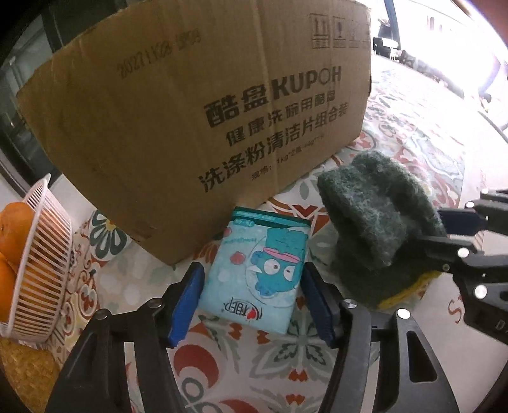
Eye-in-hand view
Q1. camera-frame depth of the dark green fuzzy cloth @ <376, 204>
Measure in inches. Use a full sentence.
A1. The range from the camera to the dark green fuzzy cloth @ <376, 204> is 3.7 inches.

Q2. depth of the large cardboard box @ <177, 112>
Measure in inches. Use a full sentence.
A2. The range from the camera to the large cardboard box @ <177, 112> is 2.6 inches.

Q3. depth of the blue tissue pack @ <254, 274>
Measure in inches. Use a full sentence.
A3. The range from the camera to the blue tissue pack @ <254, 274> is 4.1 inches.

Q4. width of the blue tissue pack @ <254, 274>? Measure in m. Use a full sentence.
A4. The estimated width of the blue tissue pack @ <254, 274> is 0.050 metres.

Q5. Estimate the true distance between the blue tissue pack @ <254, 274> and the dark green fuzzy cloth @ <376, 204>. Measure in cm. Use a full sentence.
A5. The segment joining the blue tissue pack @ <254, 274> and the dark green fuzzy cloth @ <376, 204> has a length of 7.9 centimetres.

